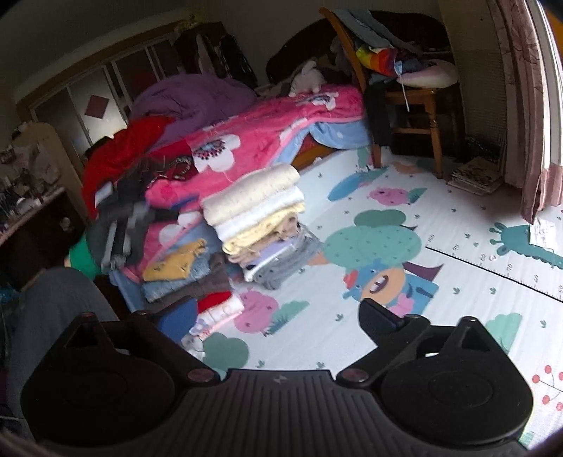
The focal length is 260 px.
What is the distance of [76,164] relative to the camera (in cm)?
225.8

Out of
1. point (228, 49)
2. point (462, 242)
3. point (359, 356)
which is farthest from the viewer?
point (228, 49)

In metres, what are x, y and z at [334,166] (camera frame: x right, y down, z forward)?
(0.269, -0.333, 1.179)

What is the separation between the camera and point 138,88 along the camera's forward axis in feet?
9.612

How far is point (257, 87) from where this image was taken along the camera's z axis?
2598 millimetres

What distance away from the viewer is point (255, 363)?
2.054 ft

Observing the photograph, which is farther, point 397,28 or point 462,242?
point 397,28

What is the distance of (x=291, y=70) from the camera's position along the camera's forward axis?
219.1cm

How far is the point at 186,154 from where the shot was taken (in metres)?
0.750

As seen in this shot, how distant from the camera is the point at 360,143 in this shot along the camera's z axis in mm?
1211

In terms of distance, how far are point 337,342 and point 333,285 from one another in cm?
20.1

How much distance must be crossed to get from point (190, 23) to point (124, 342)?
365.2 cm

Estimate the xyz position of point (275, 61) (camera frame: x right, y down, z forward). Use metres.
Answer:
(-0.017, -1.865, 2.311)

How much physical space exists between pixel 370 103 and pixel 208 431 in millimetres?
1311

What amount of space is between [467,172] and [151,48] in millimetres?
4184

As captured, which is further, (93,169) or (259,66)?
(259,66)

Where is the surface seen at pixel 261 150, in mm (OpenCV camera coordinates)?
(-56, -317, 917)

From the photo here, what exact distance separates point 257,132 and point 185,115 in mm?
583

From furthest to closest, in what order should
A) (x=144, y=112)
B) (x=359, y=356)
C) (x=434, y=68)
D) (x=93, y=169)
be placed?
(x=144, y=112), (x=93, y=169), (x=434, y=68), (x=359, y=356)

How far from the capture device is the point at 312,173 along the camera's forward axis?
43.81 inches

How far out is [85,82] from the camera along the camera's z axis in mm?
2460

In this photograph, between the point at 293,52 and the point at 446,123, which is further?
the point at 293,52

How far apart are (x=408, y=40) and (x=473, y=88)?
481mm
